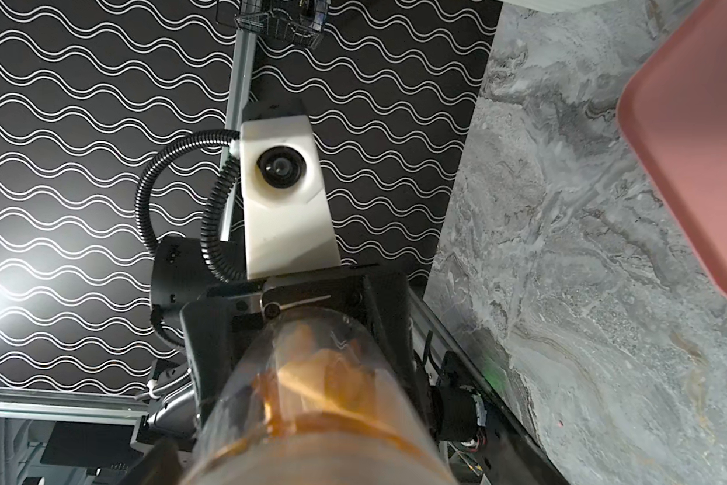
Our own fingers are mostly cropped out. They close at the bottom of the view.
To get the tool pointing straight at the pink tray near [723, 62], which way do I go and by how much? Round it.
29 centimetres to the right and 7 centimetres up, then it's aligned.
What's the along-axis gap between the gripper tips and the pink tray near [723, 62]? Round it.
26 centimetres along the approach axis.
